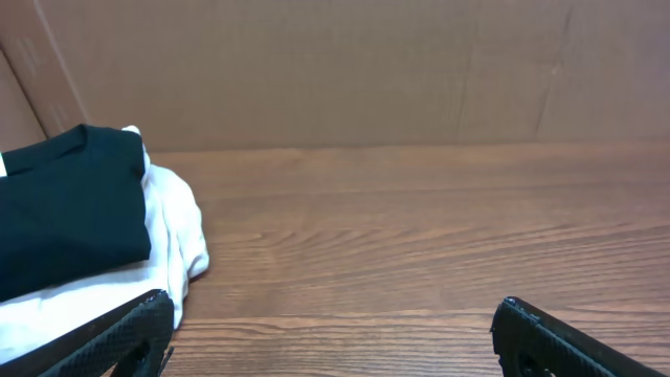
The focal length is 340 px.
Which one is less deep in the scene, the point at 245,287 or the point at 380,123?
point at 245,287

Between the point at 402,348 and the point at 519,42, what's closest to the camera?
point at 402,348

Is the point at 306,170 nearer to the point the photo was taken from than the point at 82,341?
No.

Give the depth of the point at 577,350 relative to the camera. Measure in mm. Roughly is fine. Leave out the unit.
65

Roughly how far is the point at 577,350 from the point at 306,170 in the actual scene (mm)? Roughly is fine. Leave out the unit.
490

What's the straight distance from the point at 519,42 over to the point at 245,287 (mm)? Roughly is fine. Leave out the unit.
541

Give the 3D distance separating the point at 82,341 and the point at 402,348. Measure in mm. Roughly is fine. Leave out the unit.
249

